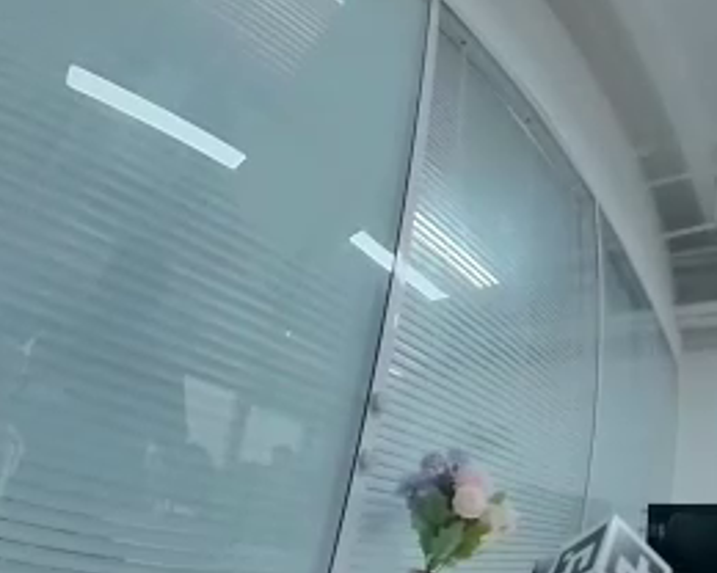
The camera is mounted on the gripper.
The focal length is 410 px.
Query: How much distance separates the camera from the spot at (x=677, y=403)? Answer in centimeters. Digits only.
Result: 273.7
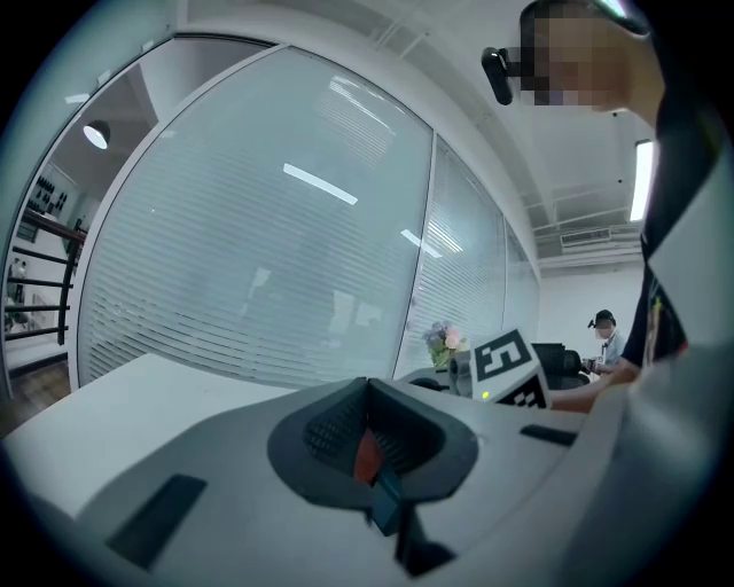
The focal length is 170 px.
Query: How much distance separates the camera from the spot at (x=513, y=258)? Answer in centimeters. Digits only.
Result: 147.7
